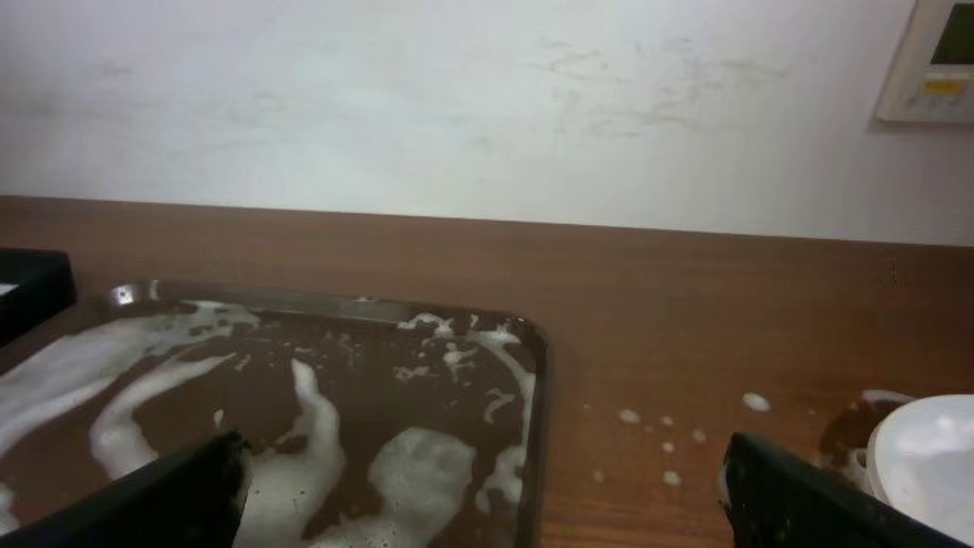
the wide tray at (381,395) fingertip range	10.6 inches
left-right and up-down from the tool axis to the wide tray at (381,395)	left by 2.9 inches; down by 6.0 inches
